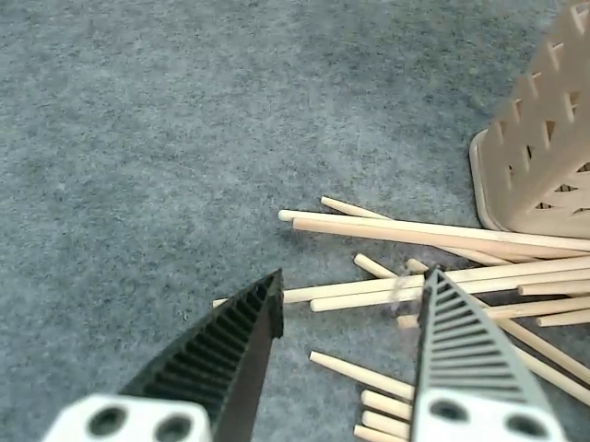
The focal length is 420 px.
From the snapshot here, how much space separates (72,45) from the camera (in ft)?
0.893

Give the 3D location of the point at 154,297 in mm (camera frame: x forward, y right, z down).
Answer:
(195, -66, 36)

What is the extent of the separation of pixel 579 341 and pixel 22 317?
25.3 centimetres

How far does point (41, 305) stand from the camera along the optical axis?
0.193 meters

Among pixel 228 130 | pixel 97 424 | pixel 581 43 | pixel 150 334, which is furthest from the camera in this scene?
pixel 228 130

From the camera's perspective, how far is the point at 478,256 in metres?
0.199

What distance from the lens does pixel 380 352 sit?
18.4 centimetres

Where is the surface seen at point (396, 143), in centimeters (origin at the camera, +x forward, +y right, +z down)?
(23.7, 5.8, -4.4)

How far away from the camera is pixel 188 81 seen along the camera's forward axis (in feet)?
0.847

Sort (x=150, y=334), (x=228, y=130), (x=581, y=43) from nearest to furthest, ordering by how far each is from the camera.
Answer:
(x=581, y=43)
(x=150, y=334)
(x=228, y=130)

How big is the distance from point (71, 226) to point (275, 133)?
119 mm

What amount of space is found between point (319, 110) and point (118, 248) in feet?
0.446

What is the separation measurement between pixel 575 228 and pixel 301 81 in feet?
0.551

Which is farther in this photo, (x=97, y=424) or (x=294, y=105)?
(x=294, y=105)

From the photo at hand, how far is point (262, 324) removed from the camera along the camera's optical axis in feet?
0.382

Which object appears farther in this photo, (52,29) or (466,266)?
(52,29)

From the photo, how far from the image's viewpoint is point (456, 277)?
19.0 cm

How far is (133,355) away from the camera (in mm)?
183

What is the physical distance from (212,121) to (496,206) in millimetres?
160

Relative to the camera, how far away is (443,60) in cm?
26.9

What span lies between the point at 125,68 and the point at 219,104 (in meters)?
0.068

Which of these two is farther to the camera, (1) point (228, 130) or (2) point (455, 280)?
(1) point (228, 130)

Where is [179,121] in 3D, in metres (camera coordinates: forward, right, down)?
(0.244, -0.067, -0.058)
